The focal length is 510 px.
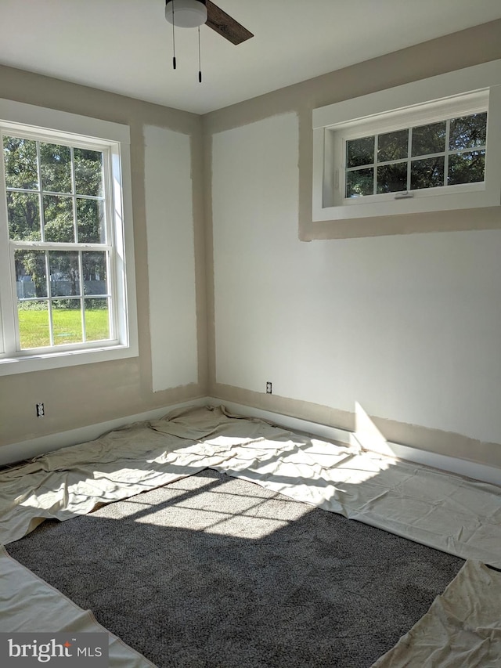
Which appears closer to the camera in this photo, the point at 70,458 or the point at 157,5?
the point at 157,5

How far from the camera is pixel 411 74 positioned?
140 inches

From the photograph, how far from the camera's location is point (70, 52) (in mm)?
3502

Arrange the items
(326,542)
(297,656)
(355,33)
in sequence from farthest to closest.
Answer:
1. (355,33)
2. (326,542)
3. (297,656)

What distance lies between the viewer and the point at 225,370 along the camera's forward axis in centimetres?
513

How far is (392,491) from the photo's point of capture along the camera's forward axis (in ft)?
10.9

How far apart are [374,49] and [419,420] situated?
263 cm

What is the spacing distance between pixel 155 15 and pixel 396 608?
3.35 m

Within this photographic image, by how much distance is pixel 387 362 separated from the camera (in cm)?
387

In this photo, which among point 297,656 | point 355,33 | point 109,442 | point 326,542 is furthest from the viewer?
point 109,442

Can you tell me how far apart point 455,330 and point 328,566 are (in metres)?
1.81

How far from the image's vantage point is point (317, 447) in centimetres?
408

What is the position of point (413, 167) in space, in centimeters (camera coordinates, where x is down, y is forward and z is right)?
(-118, 366, 116)

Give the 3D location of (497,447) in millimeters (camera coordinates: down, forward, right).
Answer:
(739, 3350, 1607)

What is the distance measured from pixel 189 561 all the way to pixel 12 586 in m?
0.82

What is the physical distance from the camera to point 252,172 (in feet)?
15.2

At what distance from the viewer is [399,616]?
216 cm

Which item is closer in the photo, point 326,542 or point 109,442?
point 326,542

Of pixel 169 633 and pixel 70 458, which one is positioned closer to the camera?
pixel 169 633

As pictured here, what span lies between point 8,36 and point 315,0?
6.30ft

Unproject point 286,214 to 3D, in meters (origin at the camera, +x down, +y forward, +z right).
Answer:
(-1.02, 4.40, 0.31)

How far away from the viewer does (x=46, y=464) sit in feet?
12.3

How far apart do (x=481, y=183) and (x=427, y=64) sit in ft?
2.96
